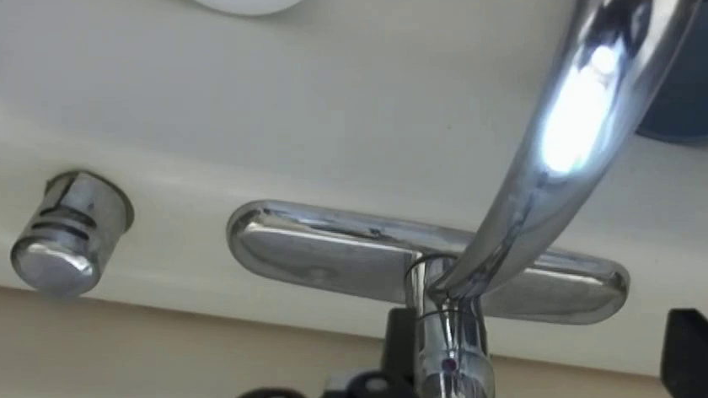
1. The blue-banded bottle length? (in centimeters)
Not in the image.
2. Work out how long the chrome cap is. (in centimeters)
6.6
